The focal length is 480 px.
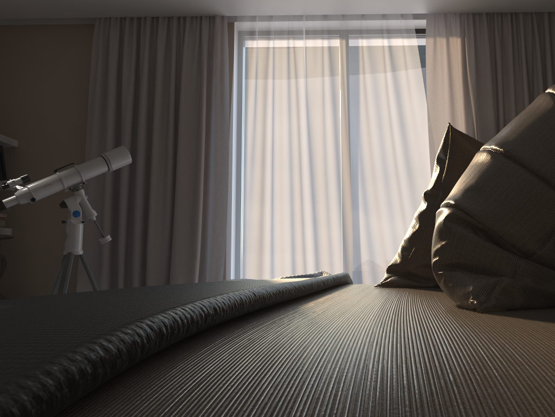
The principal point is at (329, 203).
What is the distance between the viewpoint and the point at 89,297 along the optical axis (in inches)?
29.2

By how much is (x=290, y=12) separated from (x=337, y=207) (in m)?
1.47

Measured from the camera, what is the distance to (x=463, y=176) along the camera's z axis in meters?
0.82

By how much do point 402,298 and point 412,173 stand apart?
2.65m

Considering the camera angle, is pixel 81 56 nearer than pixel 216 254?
No

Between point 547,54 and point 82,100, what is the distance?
11.4 ft

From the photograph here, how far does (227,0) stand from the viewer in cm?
335

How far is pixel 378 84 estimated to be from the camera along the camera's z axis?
138 inches

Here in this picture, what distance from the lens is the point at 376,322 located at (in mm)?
521

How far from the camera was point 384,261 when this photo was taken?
3.36 metres

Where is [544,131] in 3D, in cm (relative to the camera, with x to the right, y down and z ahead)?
(32, -11, 70)

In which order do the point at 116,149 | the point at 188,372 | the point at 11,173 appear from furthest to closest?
1. the point at 11,173
2. the point at 116,149
3. the point at 188,372

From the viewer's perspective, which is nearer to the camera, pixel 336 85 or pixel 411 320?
pixel 411 320

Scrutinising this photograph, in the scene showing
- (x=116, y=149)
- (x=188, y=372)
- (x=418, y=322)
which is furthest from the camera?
(x=116, y=149)

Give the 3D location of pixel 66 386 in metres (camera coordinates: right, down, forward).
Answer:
(-0.15, 0.10, 0.27)

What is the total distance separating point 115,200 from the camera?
11.2 ft

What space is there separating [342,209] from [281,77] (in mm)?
1075

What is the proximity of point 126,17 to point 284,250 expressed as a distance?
2.10 metres

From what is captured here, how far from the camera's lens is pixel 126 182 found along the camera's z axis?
334 cm

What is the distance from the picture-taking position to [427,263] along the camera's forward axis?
1.19 m

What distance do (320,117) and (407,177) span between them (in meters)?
0.76

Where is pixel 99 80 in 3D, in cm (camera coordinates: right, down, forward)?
(-168, -90, 349)

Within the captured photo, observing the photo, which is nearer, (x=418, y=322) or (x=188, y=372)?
(x=188, y=372)
